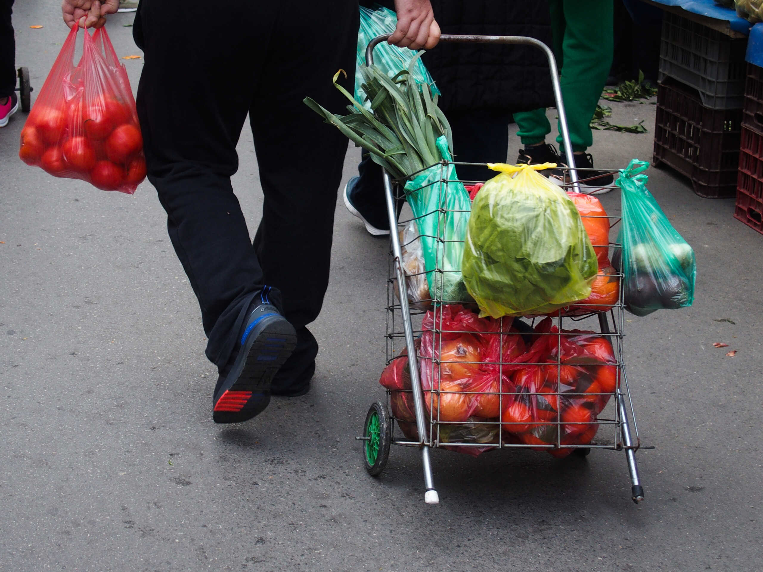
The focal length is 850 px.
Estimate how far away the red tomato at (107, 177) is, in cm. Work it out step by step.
Opposite edges: (90, 175), (124, 175)
Physical size ≈ 10.4 cm
Size in the image = 124 − 90 = 34 px
Depth = focal length × physical size ÷ size in the image = 850 × 10.4 ÷ 34 = 260.0 cm
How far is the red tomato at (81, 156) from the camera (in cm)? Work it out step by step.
Opposite edges: (78, 136), (78, 171)
Physical size ≈ 10.7 cm
Size in the image = 171 − 136 = 35 px
Depth = focal length × physical size ÷ size in the image = 850 × 10.7 ÷ 35 = 259.9 cm
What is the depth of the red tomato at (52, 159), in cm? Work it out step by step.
Opposite edges: (56, 146), (56, 176)
Physical size ≈ 9.3 cm
Size in the image = 176 − 146 = 30 px
Depth = focal length × physical size ÷ size in the image = 850 × 9.3 ÷ 30 = 263.5 cm
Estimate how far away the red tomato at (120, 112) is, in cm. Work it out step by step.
Opposite edges: (114, 99), (114, 126)
Physical size ≈ 8.4 cm
Size in the image = 126 − 99 = 27 px
Depth = focal length × physical size ÷ size in the image = 850 × 8.4 ÷ 27 = 264.4 cm
